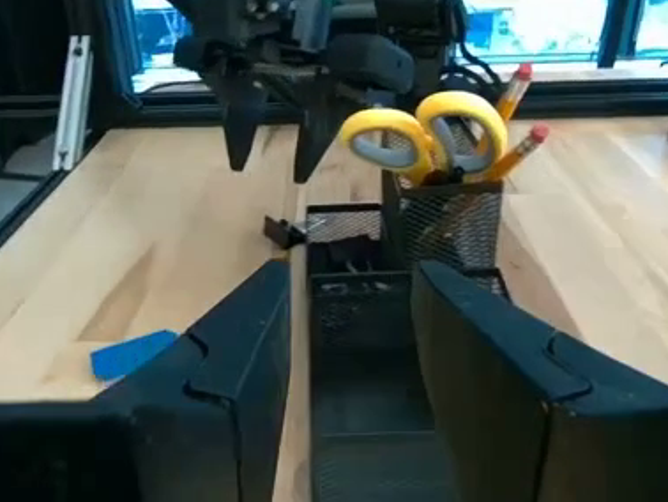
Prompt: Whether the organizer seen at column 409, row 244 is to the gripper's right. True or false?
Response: True.

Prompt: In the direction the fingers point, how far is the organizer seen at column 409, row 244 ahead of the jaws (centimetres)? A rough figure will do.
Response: 18 centimetres.

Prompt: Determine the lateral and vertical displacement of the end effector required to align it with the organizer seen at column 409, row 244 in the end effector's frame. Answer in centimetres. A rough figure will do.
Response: Right 5 centimetres; down 8 centimetres.

